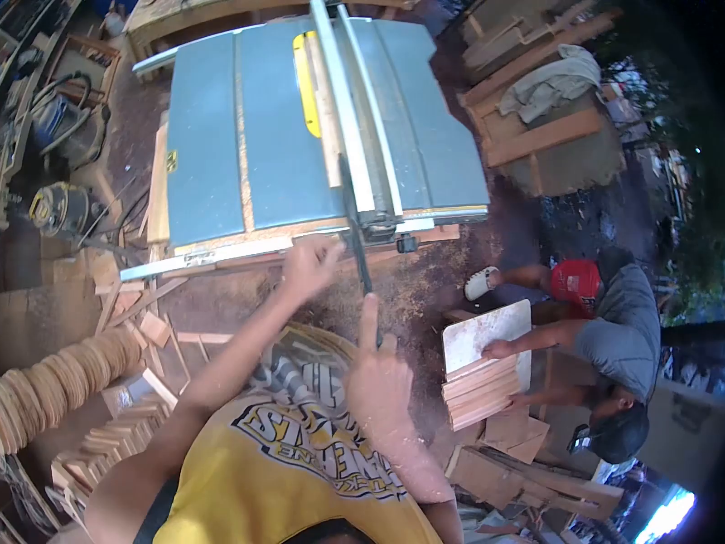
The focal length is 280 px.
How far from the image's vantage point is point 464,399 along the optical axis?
3.342ft

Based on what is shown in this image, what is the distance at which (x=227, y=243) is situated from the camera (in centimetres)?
47.7

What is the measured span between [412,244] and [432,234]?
1.072 ft

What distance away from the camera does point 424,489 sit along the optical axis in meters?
0.30

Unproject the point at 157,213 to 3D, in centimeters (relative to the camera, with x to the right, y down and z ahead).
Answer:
(-60.2, -18.5, 65.7)

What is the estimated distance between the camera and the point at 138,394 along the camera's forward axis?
981 mm

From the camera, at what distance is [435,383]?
4.992 feet

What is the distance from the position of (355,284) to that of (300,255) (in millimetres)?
988

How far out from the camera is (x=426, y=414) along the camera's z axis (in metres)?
1.56

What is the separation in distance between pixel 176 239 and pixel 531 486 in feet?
6.60

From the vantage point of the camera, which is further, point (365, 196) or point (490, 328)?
point (490, 328)

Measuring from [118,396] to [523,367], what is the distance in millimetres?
2026

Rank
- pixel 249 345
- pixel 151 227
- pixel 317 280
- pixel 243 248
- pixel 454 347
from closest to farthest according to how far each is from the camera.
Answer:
pixel 249 345 → pixel 317 280 → pixel 243 248 → pixel 151 227 → pixel 454 347

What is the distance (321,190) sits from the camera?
1.632 ft

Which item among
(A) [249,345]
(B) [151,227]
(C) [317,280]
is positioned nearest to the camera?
(A) [249,345]

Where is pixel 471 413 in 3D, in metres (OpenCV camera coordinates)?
(0.485, 0.589, 1.020)

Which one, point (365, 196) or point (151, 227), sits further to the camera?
point (151, 227)

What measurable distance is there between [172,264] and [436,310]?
1320 millimetres

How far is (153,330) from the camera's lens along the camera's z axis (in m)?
1.13

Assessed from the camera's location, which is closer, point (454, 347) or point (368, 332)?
point (368, 332)

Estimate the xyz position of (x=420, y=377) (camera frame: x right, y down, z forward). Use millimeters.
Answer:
(349, 604, 1525)

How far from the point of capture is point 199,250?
46.4 cm

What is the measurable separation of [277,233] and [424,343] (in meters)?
1.20
